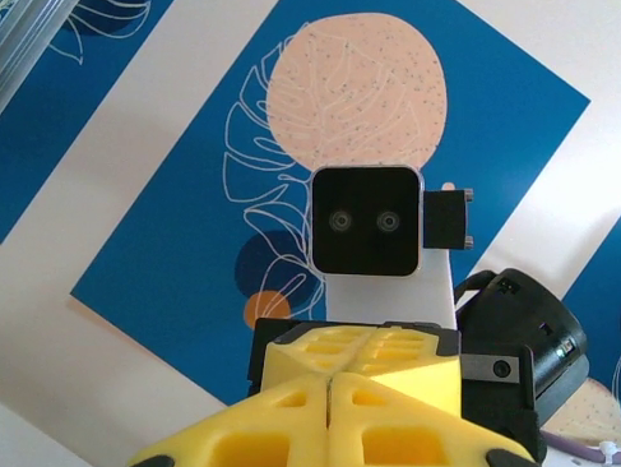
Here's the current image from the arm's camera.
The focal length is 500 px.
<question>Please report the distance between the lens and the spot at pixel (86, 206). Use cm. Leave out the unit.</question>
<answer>66.4</answer>
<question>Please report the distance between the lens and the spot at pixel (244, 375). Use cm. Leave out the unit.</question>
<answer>67.6</answer>
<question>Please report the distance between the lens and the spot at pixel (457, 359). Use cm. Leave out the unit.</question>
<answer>12.1</answer>
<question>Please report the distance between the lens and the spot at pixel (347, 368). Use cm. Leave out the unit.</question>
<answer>11.3</answer>
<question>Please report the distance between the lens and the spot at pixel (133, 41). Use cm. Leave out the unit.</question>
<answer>64.9</answer>
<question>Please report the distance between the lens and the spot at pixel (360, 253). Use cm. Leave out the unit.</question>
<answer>18.6</answer>
